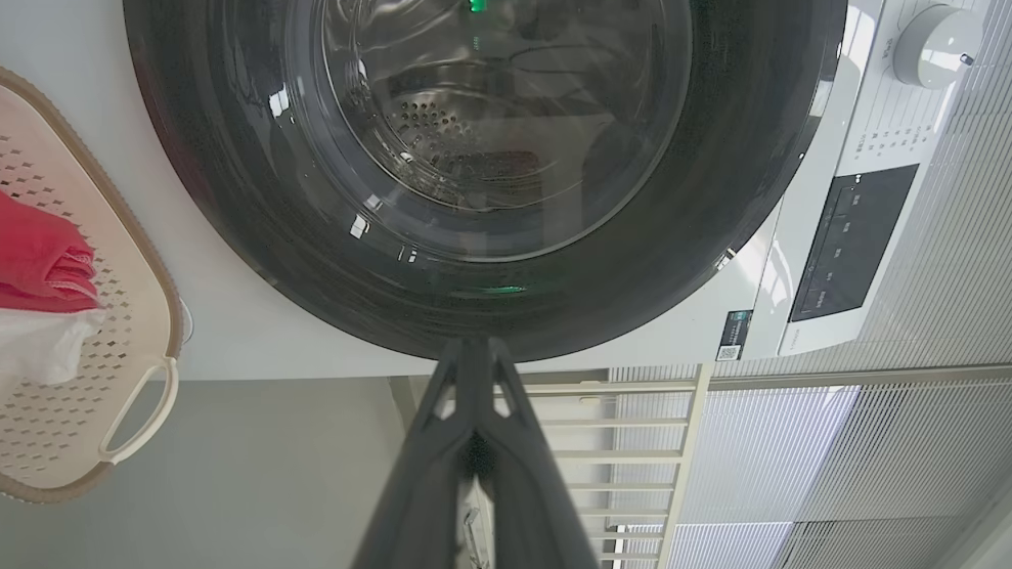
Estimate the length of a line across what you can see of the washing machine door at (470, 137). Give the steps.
Real size ≈ 46.0 cm
Edge pixels: (159, 137), (810, 137)
Size in the image = 810 − 159 = 651 px
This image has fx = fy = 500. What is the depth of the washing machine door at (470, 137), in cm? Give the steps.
Depth = focal length × real size ÷ size in the image = 500 × 46.0 ÷ 651 = 35.3 cm
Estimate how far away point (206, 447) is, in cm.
71.2
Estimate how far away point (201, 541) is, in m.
0.685
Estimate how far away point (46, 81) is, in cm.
37.4
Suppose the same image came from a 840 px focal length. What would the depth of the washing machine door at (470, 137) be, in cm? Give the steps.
Depth = focal length × real size ÷ size in the image = 840 × 46.0 ÷ 651 = 59.4 cm
